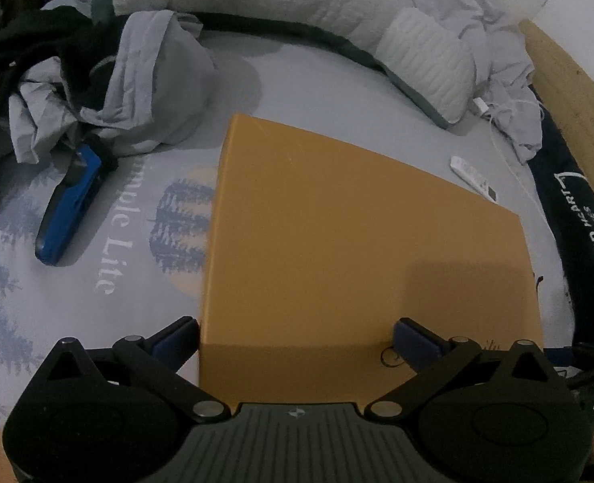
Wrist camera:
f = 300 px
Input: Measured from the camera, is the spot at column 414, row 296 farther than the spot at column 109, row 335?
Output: no
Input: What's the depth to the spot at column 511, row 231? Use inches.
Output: roughly 8.5 inches
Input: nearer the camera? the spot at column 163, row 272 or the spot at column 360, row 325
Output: the spot at column 360, row 325
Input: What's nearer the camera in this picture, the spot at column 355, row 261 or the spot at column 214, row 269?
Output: the spot at column 214, row 269
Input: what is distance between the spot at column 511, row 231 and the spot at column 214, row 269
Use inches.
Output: roughly 9.5 inches
